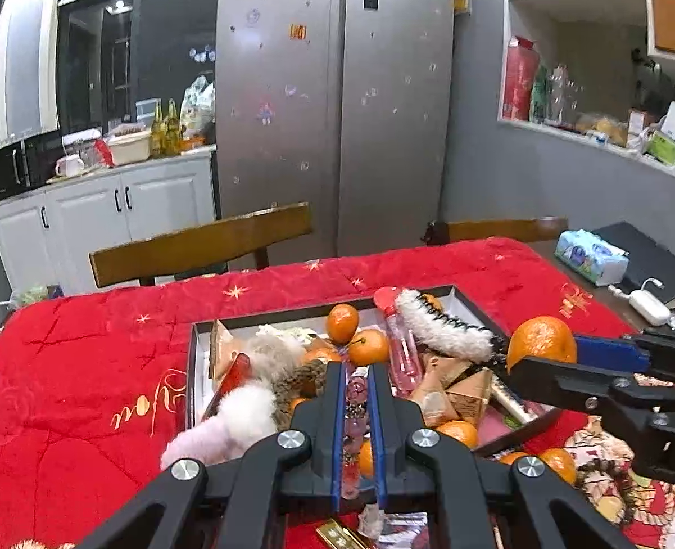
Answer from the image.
1. the depth at the pink plush toy located at (234, 418)?
A: 12 cm
B: 21 cm
B
2. Where along the depth axis is the surface at (121, 374), counting from the camera?
A: 31 cm
B: 61 cm
A
3. Is the surface at (425, 504) farther from the camera than the surface at (528, 131)?
A: Yes
B: No
B
